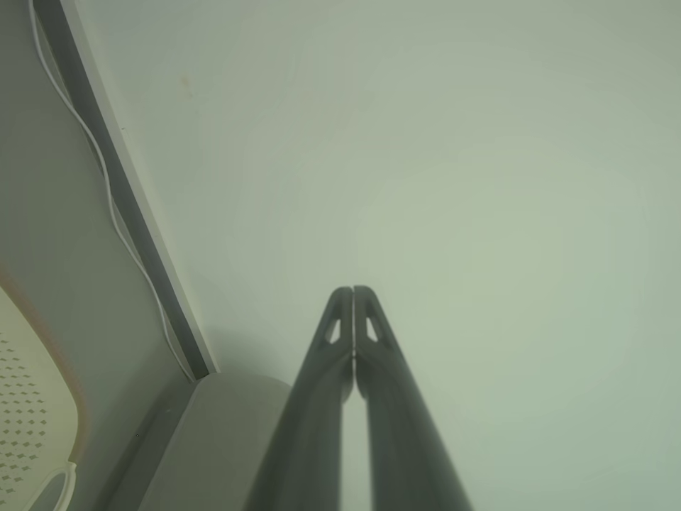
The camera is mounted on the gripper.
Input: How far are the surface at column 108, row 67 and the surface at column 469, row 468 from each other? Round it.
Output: 1.36 m
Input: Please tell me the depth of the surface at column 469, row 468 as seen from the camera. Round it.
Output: 1.05 m
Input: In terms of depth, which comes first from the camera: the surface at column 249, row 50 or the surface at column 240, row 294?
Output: the surface at column 249, row 50
